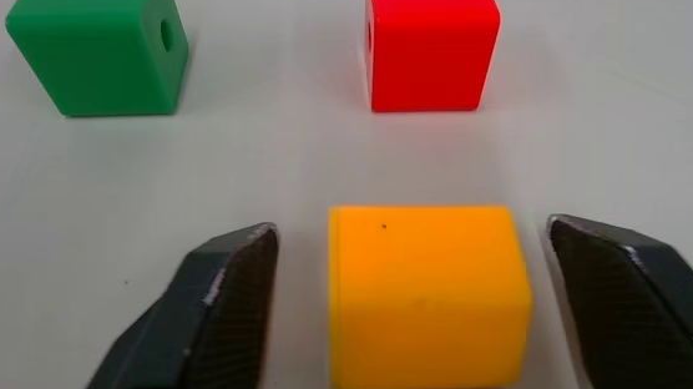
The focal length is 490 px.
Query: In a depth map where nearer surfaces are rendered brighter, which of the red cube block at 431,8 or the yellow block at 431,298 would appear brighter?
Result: the yellow block
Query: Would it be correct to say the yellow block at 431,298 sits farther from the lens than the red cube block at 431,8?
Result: no
